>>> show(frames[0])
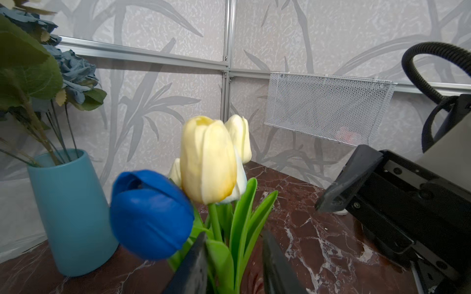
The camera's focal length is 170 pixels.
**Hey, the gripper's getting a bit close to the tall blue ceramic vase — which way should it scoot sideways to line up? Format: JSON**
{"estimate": "left"}

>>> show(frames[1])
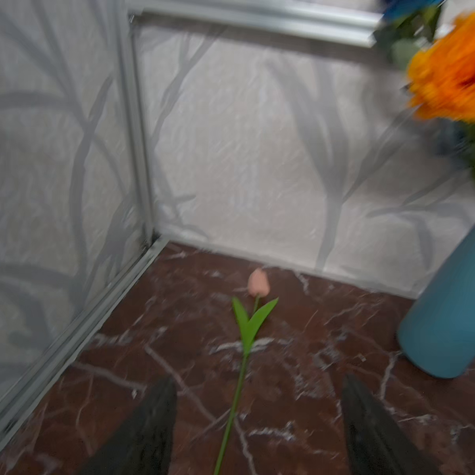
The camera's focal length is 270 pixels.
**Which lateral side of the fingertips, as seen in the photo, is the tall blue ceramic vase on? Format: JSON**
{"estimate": "right"}

